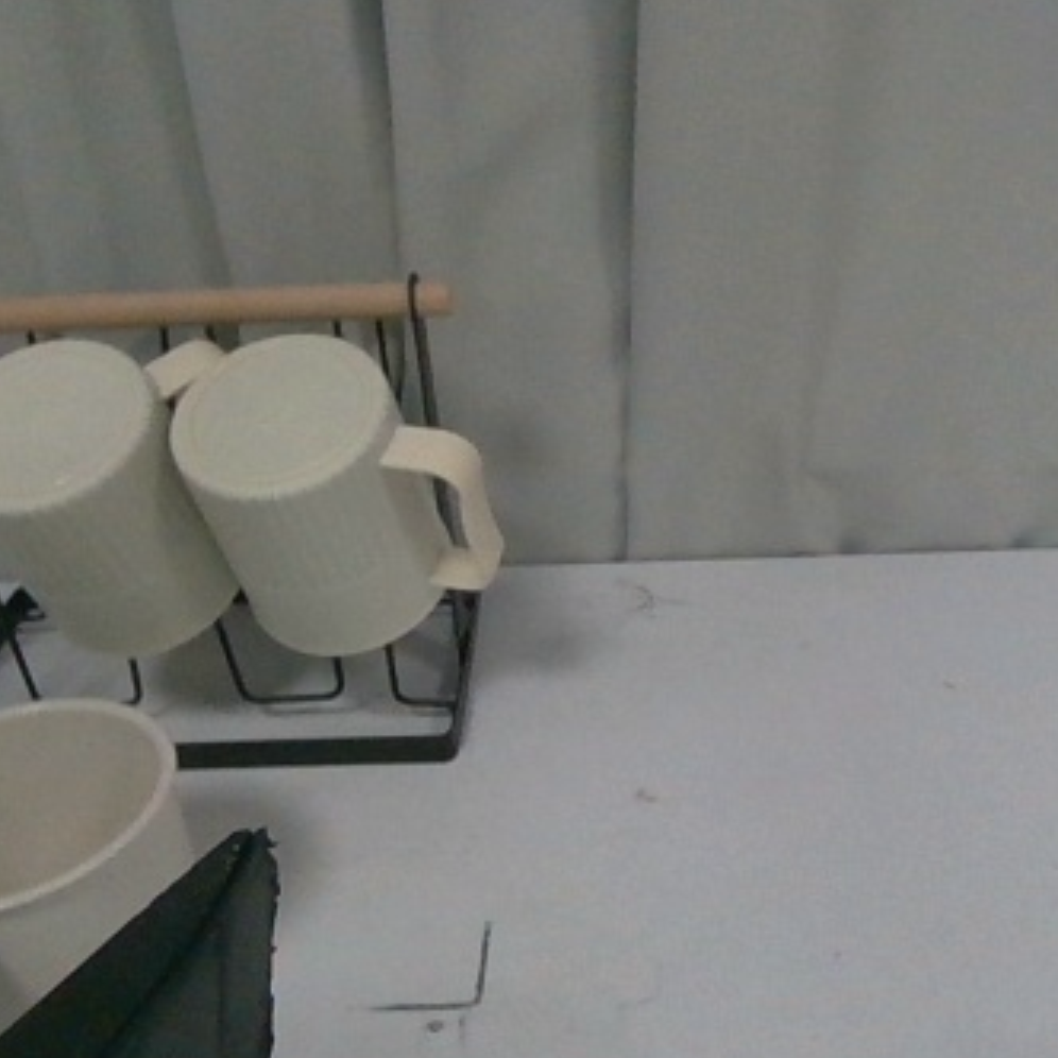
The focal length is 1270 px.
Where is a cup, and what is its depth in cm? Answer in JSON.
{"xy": [23, 833], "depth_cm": 41.5}
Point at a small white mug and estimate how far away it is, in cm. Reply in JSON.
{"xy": [52, 441], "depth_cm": 41.7}
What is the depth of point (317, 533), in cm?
42.3
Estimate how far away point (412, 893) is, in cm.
44.7
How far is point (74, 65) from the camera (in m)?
0.479
